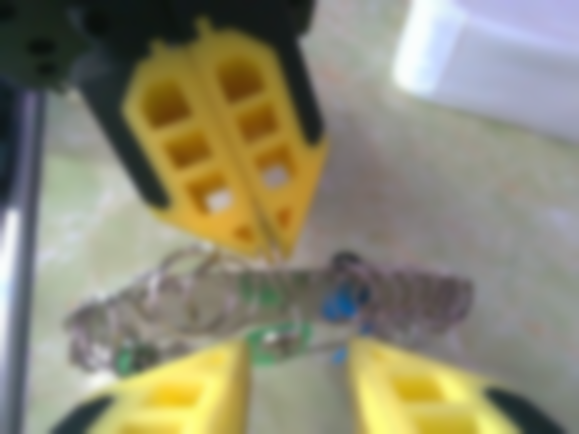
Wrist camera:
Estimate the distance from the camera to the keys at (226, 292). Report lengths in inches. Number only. 4.4
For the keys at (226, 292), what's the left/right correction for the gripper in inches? 0.9 to the left
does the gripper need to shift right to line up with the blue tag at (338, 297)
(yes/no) yes
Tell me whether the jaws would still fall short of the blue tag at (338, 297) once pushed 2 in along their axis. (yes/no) no
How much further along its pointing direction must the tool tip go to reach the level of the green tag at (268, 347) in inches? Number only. 0.7
